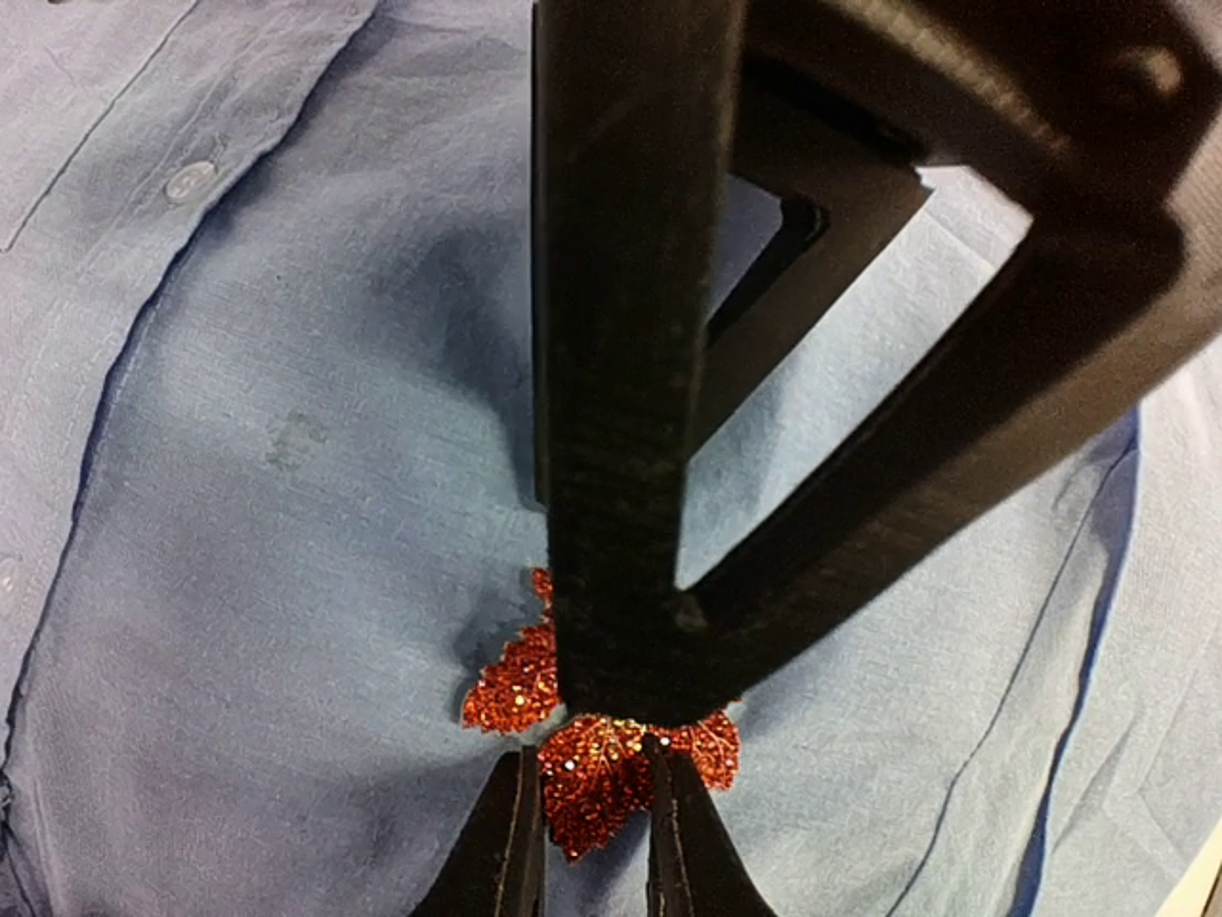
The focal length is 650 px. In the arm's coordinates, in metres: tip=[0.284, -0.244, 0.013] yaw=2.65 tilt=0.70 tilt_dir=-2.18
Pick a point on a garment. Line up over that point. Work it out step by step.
Garment: at (273, 524)
Where the gripper would land: (590, 783)
Offset right in the image ≈ -0.051 m
Offset up in the image ≈ 0.040 m
Image right, in the arm's axes = (cos(yaw), sin(yaw)) = (cos(2.65), sin(2.65)) = (-0.882, 0.472)
Image up, in the arm's axes = (-sin(yaw), cos(yaw)) = (-0.472, -0.882)
Move = offset right × image right + offset up × image up = -0.051 × (-0.882, 0.472) + 0.040 × (-0.472, -0.882) = (0.026, -0.059) m
Target = tip + move = (0.284, -0.244) + (0.026, -0.059) = (0.310, -0.303) m
Length of the move = √(0.026² + (-0.059)²) = 0.064 m
Lined up already (within 0.02 m)? 0.064 ≥ 0.02, so no
